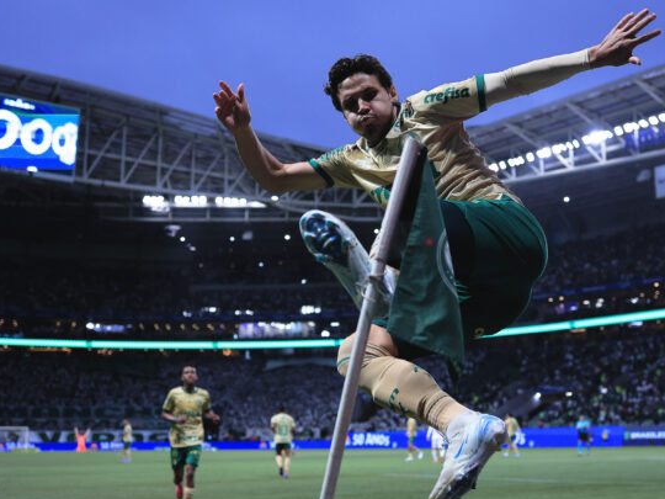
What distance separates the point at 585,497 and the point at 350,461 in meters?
15.6

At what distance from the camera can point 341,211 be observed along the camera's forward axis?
4181 cm

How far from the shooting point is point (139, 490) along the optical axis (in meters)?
14.7

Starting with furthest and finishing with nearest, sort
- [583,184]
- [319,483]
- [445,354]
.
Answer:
[583,184] → [319,483] → [445,354]

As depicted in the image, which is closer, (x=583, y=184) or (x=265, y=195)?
(x=265, y=195)

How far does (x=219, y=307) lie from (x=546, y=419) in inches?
1054

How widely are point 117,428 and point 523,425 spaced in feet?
84.9

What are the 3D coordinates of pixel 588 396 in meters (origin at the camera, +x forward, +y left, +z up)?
(43.64, -14.54, -8.34)

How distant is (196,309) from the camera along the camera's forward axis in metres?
58.7

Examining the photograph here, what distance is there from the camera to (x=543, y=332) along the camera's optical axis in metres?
51.2

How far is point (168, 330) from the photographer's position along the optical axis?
5927 centimetres

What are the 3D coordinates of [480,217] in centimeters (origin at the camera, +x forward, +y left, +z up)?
(312, -61, 13)

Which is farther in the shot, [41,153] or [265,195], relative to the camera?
[265,195]

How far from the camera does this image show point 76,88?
32234 mm

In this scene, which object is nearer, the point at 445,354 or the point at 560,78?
the point at 445,354

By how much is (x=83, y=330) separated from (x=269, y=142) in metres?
27.9

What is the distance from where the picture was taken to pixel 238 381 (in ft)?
193

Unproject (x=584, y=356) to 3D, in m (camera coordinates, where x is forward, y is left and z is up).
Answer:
(47.83, -15.71, -6.69)

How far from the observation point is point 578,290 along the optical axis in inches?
1876

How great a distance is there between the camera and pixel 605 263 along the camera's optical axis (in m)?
48.1

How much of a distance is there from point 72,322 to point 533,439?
115ft

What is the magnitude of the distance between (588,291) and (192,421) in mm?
39809

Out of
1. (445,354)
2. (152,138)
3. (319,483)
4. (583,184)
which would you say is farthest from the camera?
(583,184)
